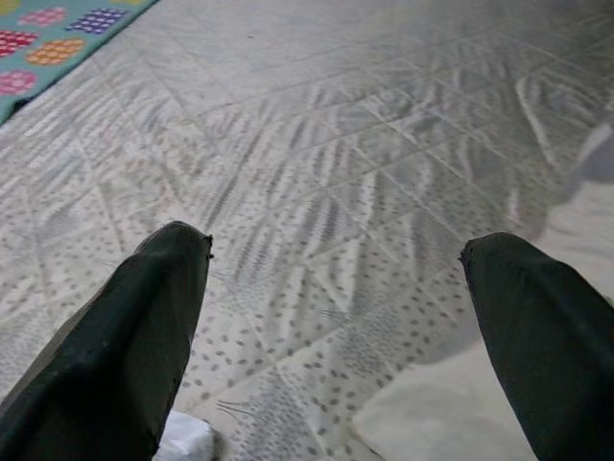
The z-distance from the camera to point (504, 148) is 0.65 meters.
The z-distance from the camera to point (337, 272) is 0.49 meters.
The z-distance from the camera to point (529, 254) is 0.08 meters.
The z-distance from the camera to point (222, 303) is 0.47 meters.
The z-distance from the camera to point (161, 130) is 0.71 meters.
